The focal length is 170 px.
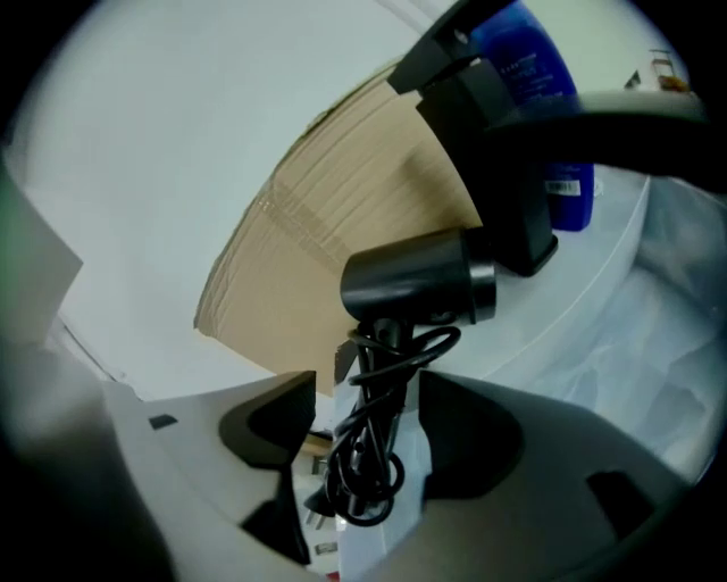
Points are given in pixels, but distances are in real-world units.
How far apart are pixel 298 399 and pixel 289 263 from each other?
0.520 ft

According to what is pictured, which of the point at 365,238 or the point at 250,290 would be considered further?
the point at 250,290

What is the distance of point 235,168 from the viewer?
14.1 centimetres

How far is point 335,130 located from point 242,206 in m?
0.131

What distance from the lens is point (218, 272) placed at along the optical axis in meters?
0.197

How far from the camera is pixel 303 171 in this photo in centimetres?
14.3

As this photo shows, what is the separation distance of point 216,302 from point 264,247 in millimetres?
143

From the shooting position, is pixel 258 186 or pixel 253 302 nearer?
pixel 258 186

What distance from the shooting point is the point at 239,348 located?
0.924ft

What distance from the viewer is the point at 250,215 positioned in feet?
0.536

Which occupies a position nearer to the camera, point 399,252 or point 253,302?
point 399,252

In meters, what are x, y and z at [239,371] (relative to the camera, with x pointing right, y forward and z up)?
(-0.297, 0.334, -0.198)

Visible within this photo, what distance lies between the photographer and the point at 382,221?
0.170m

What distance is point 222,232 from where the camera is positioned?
17.6 centimetres

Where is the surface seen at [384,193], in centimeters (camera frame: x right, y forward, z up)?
(2.1, 15.6, 9.3)

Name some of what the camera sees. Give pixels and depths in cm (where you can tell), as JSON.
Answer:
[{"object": "black hair dryer", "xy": [420, 284]}, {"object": "blue bottle", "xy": [548, 97]}, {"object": "white sink counter", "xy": [591, 296]}, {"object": "tall black fixture", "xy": [500, 169], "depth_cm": 6.7}, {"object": "handle", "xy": [366, 455]}]

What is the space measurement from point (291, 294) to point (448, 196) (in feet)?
0.720

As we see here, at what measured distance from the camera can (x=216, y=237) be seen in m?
0.178
